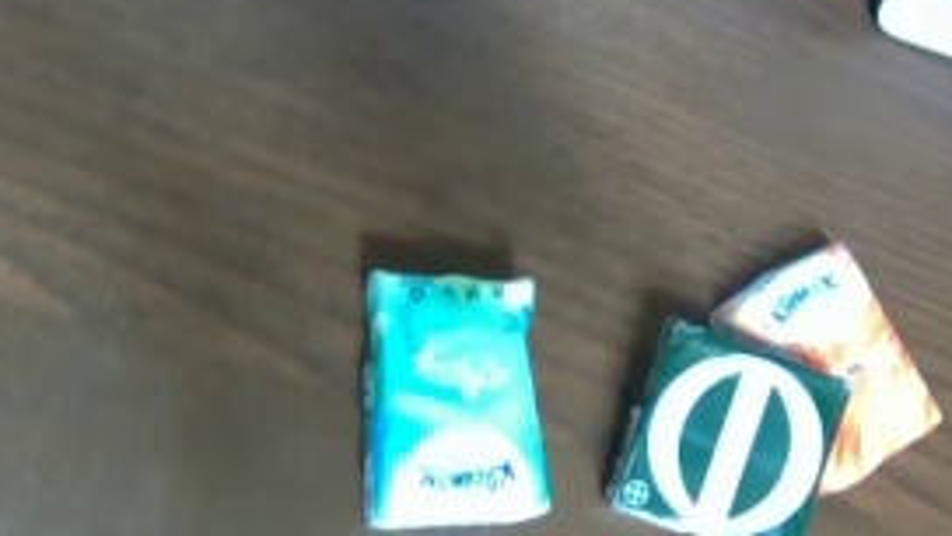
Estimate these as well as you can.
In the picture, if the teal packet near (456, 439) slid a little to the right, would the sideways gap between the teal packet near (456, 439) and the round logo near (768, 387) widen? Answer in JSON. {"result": "no"}
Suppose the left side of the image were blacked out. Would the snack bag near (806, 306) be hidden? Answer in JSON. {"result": "no"}
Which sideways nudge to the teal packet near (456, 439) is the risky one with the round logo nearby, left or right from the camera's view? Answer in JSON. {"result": "right"}
